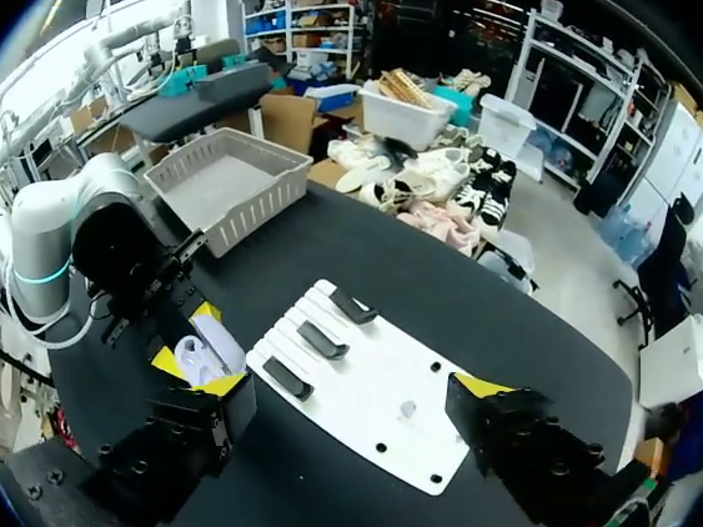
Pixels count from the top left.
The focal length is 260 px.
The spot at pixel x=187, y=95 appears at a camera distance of 119 centimeters.
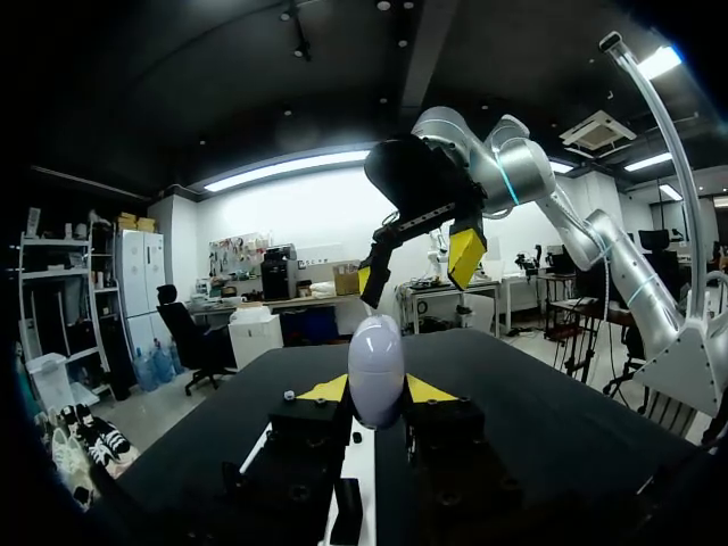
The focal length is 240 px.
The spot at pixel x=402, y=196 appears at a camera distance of 24 centimeters.
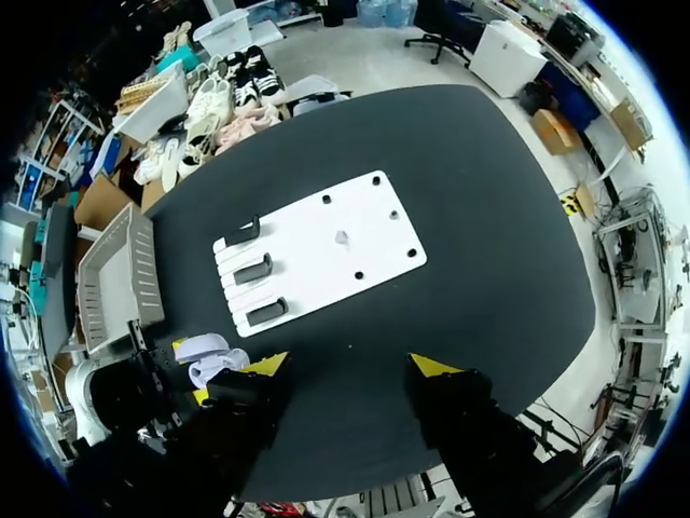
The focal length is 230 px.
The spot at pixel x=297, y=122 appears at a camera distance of 36 centimeters.
